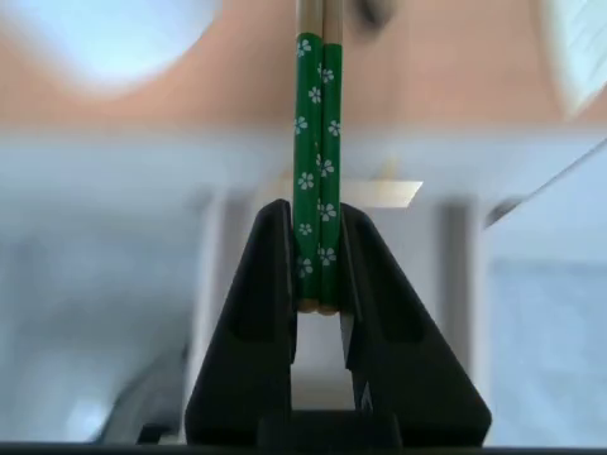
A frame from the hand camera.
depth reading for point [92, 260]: 110.9 centimetres
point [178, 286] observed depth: 106.1 centimetres
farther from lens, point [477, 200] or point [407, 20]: point [477, 200]
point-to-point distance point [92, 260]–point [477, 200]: 99.5 centimetres
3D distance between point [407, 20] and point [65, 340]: 117.3 centimetres
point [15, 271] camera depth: 114.7 centimetres
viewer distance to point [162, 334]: 105.1 centimetres
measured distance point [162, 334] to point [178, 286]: 13.0 centimetres
